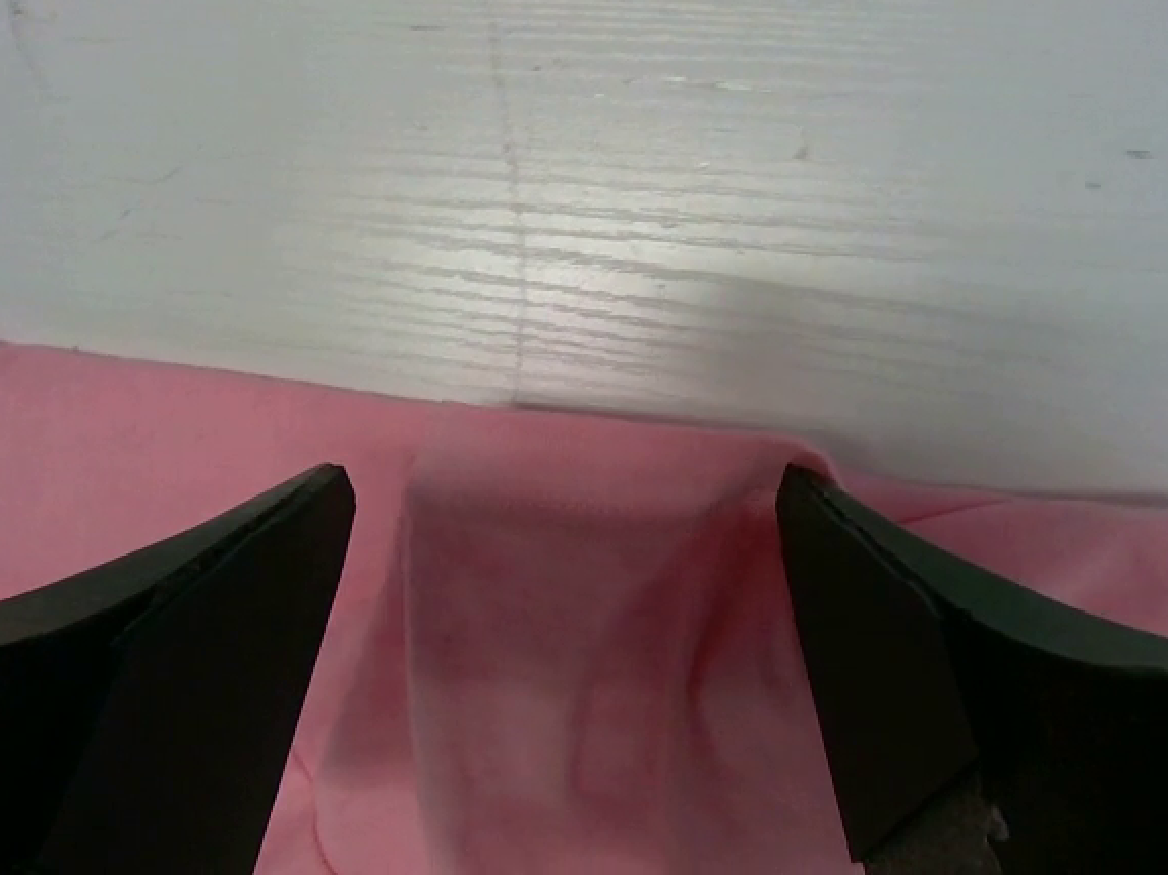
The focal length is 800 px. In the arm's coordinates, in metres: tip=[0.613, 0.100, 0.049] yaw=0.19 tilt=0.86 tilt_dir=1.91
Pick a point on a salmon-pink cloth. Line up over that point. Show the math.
Salmon-pink cloth: pixel (562, 690)
Going straight down, the gripper lands at: (580, 474)
Error right in the image ≈ -0.004 m
Error up in the image ≈ -0.047 m
Image right, in the arm's axes = (cos(yaw), sin(yaw)) = (cos(0.19), sin(0.19)) = (0.982, 0.189)
Image up, in the arm's axes = (-sin(yaw), cos(yaw)) = (-0.189, 0.982)
Move = error right * image right + error up * image up = -0.004 * (0.982, 0.189) + (-0.047) * (-0.189, 0.982) = (0.005, -0.047) m
Goal = tip + move = (0.613, 0.100) + (0.005, -0.047) = (0.618, 0.053) m
Distance to move = sqrt(0.005^2 + (-0.047)^2) = 0.047 m
Lined up before the move (within 0.02 m)? 0.047 >= 0.02, so no
